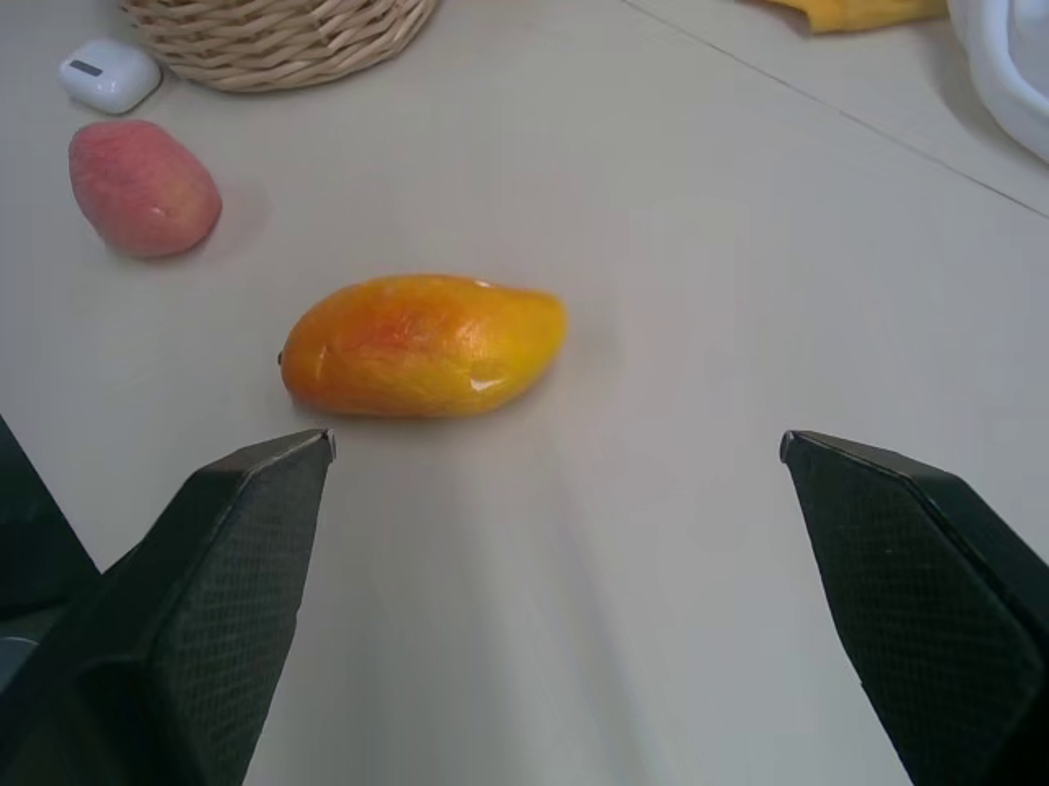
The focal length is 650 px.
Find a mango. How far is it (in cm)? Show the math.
Pixel: (399, 344)
Edge pixels: (286, 346), (559, 346)
Apparent span = 559 − 286 = 273 px
Real span ≈ 10.1 cm
Distance from the camera = focal length × real span / apparent span = 650 × 10.1 / 273 = 24.0 cm
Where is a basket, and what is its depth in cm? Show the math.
Pixel: (227, 45)
Edge pixels: (148, 45), (404, 45)
Apparent span = 404 − 148 = 256 px
Real span ≈ 13.7 cm
Distance from the camera = focal length × real span / apparent span = 650 × 13.7 / 256 = 34.8 cm
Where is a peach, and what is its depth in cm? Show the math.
Pixel: (143, 189)
Edge pixels: (92, 223), (184, 149)
Apparent span = √((184 − 92)² + (223 − 149)²) = 118 px
Real span ≈ 5.3 cm
Distance from the camera = focal length × real span / apparent span = 650 × 5.3 / 118 = 29.2 cm
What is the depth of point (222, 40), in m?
0.33
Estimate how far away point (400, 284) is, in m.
0.23
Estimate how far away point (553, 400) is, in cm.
25.5
